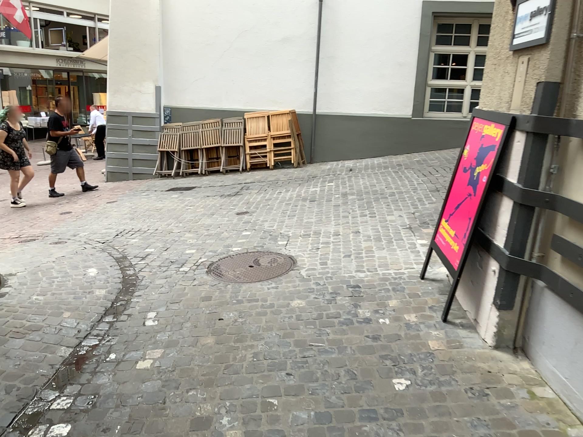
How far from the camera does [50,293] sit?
3521 mm

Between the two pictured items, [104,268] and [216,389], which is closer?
[216,389]

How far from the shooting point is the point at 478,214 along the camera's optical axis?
9.94 feet

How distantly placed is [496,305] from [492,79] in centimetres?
141

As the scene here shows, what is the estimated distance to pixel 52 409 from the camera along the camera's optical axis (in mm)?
2312

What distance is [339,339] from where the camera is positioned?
2.82 m

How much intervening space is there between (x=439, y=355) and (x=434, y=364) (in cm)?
10

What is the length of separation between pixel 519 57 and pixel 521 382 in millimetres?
1731

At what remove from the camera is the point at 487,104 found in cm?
308

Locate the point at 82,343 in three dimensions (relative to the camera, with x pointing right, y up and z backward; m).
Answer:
(-1.22, -0.75, -2.90)

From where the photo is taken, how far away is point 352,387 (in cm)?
238

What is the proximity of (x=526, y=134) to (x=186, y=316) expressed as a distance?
2.30 meters

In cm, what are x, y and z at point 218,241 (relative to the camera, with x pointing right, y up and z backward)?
(-68, -23, -488)

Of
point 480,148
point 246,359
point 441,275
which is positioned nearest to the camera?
point 246,359

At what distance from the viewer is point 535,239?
2.46 m

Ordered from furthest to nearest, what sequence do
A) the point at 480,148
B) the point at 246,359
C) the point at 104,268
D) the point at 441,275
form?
1. the point at 104,268
2. the point at 441,275
3. the point at 480,148
4. the point at 246,359

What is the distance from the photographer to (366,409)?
2.21 metres

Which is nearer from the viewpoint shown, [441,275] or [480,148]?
[480,148]

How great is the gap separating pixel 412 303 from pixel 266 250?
5.42 feet

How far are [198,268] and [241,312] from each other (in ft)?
3.34

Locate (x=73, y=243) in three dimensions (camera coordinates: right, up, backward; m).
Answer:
(-2.12, -0.25, -4.82)

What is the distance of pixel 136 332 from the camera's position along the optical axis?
3045 millimetres
